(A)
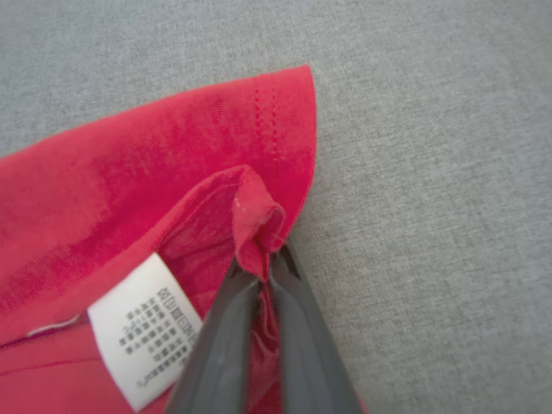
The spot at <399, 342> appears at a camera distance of 8.3 cm.
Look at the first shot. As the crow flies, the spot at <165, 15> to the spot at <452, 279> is 16.6 cm.
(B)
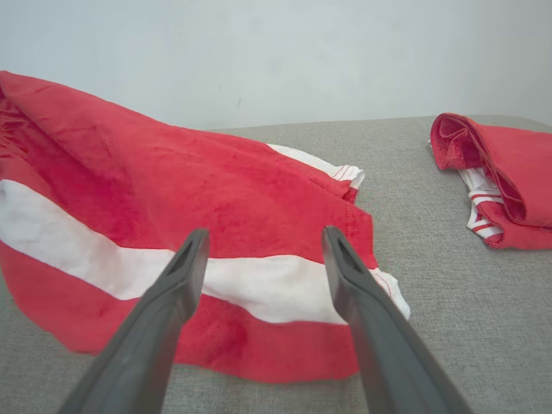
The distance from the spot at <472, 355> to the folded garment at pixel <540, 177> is 14.7 cm.
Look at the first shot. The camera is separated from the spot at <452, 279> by 8.8 cm.
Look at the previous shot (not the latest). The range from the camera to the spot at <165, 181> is 10.3 cm.
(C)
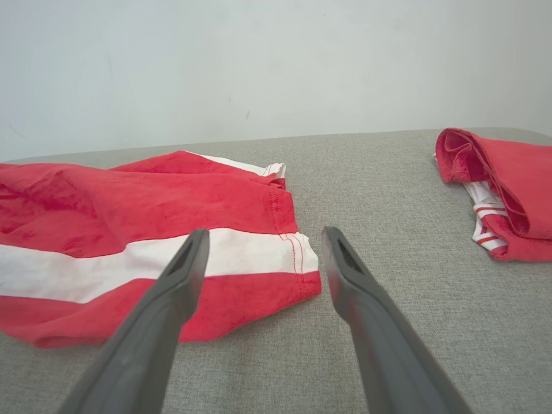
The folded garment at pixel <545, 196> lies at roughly 20.3 cm from the camera.
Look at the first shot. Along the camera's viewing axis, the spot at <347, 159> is 10.3 cm out.
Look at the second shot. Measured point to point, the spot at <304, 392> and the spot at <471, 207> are 19.8 cm apart.
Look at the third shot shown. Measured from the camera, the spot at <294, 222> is 22.5 cm away.
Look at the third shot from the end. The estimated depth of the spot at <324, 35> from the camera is 12.4 cm.
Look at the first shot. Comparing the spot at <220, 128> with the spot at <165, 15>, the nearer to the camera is the spot at <220, 128>.
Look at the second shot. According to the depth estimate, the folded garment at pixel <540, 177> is 20.2 cm from the camera.
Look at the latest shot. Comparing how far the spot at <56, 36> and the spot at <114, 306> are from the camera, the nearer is the spot at <114, 306>.
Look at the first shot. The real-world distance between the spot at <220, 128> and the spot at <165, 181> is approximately 2.8 cm.
